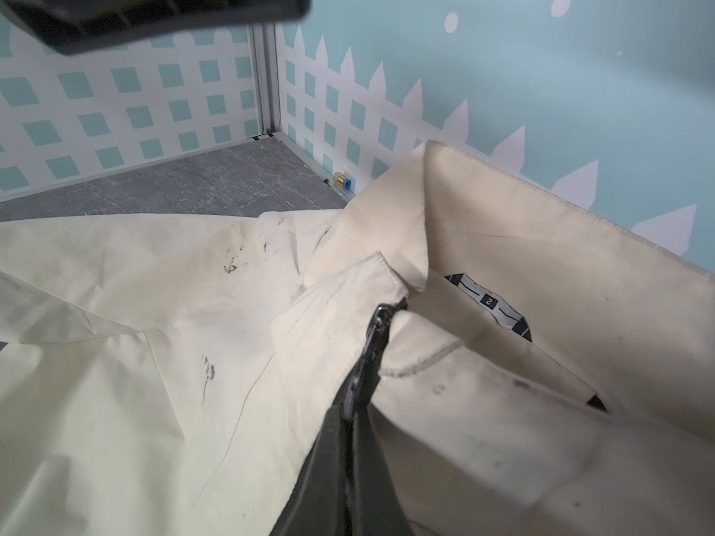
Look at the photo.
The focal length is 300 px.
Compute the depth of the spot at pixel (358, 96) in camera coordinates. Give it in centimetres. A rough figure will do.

Estimated at 40 centimetres.

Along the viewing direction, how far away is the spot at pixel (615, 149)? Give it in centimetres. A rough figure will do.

It's about 22 centimetres away.

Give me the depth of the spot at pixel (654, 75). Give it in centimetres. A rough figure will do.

The camera is 20 centimetres from the spot at pixel (654, 75).

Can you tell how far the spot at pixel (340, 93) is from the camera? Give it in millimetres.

Approximately 429 millimetres.

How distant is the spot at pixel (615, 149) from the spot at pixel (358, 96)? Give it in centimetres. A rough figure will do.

My estimate is 29 centimetres.

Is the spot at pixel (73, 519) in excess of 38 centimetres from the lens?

no

